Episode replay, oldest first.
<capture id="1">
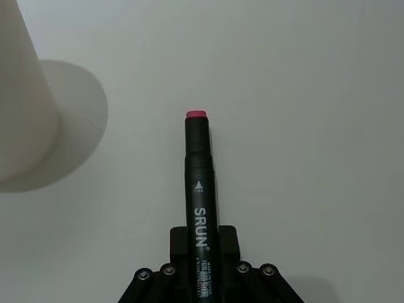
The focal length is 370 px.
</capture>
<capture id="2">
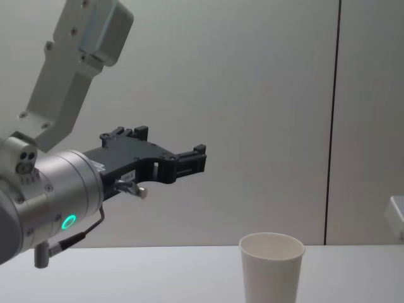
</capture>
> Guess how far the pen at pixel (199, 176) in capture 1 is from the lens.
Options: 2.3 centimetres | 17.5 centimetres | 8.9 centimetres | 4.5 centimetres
17.5 centimetres
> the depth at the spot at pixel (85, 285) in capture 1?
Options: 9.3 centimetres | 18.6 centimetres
18.6 centimetres
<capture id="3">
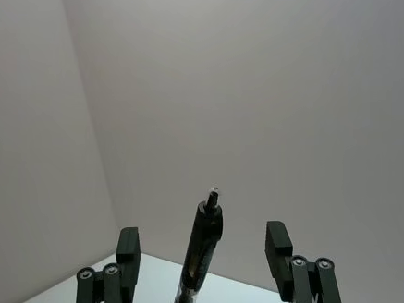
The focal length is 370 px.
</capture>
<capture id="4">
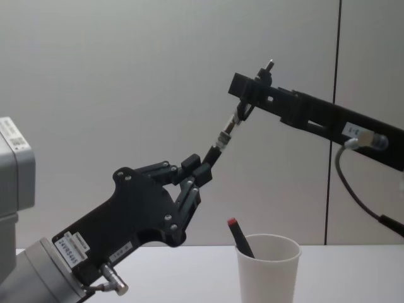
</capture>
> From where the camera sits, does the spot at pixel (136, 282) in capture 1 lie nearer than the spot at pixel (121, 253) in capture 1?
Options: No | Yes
Yes
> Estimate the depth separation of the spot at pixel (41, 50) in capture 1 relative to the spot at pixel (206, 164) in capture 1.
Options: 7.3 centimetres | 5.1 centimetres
7.3 centimetres
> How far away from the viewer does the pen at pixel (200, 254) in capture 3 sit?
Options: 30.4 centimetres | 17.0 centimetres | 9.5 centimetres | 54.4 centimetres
17.0 centimetres
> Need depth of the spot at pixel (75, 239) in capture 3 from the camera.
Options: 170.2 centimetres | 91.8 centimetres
91.8 centimetres
